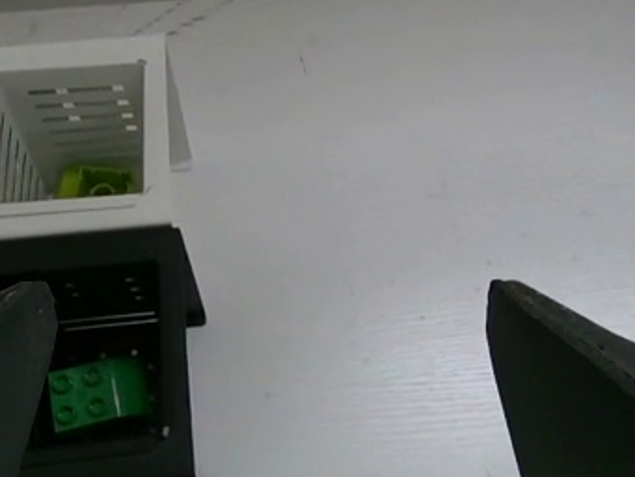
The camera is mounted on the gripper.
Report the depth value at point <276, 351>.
435 mm

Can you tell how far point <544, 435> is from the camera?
119 mm

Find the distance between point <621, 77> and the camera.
528 mm

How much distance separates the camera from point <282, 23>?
533 mm

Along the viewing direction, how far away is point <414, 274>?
458 mm

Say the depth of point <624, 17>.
551 mm

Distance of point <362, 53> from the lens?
525 mm

